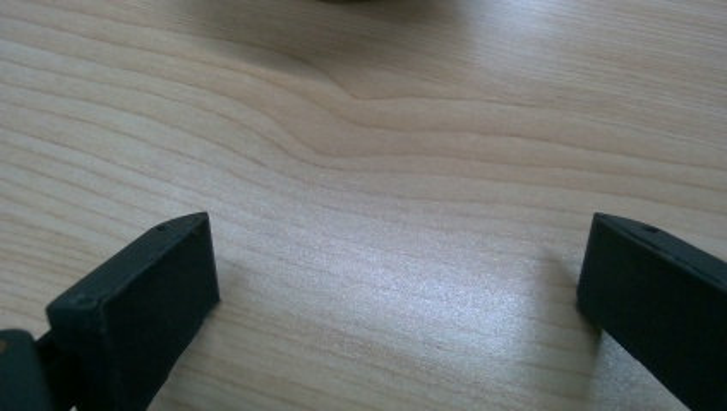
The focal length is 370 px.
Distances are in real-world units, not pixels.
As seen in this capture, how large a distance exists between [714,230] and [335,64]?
5.03 inches

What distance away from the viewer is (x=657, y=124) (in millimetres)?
122

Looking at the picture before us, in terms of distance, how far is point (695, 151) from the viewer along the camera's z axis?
117 mm

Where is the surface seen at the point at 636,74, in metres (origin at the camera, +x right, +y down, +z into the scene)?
(0.098, -0.047, 0.132)

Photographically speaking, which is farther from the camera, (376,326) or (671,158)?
(671,158)

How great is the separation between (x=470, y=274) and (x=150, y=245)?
0.08m

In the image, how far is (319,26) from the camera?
14.3 cm

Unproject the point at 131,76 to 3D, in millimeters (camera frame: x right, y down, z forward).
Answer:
(-83, -46, 132)

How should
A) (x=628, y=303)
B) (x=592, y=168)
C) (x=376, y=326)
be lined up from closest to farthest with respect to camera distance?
(x=628, y=303) < (x=376, y=326) < (x=592, y=168)

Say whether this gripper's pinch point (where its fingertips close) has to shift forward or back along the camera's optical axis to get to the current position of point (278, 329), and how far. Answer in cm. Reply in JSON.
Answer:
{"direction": "back", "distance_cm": 1.8}

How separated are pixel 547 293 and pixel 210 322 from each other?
8.8cm

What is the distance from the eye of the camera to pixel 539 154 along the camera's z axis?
11.7cm

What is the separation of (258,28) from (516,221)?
118 millimetres

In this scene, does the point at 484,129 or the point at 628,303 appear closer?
the point at 628,303

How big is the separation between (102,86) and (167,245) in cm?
9.6

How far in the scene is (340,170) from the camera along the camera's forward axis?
0.376 feet

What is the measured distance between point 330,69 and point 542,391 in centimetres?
11.7

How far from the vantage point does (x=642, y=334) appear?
0.224 ft

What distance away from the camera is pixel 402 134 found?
4.75 inches

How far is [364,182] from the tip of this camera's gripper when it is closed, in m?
0.02

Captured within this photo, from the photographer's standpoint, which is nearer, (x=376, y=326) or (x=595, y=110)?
(x=376, y=326)

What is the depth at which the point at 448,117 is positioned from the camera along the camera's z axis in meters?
0.12

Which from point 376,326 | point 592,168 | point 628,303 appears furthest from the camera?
point 592,168

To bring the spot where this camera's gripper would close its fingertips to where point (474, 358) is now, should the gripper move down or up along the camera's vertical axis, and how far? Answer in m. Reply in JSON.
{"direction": "down", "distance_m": 0.031}

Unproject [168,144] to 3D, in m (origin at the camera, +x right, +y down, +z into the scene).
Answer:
(-0.062, -0.019, 0.119)

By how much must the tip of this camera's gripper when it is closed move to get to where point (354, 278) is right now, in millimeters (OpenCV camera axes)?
(-11, 13, -13)

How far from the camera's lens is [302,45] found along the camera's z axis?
0.14 m
